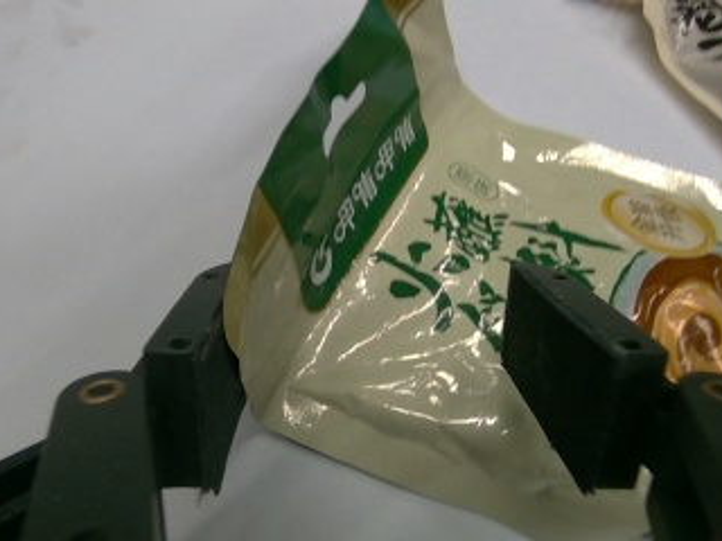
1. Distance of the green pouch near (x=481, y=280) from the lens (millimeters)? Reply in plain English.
Measured from the camera, the green pouch near (x=481, y=280) is 145 mm away.
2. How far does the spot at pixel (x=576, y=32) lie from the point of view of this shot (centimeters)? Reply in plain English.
The spot at pixel (x=576, y=32) sits 20.1 cm from the camera.
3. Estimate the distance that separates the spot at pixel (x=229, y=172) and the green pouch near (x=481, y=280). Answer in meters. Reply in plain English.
Taking depth into account, the spot at pixel (x=229, y=172) and the green pouch near (x=481, y=280) are 0.085 m apart.
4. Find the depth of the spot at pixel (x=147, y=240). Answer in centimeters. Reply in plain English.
The range from the camera to the spot at pixel (x=147, y=240) is 14.0 cm.
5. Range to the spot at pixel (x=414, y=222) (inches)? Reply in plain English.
The spot at pixel (x=414, y=222) has a depth from the camera of 6.0 in.
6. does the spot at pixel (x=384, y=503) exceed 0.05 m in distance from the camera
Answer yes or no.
Yes
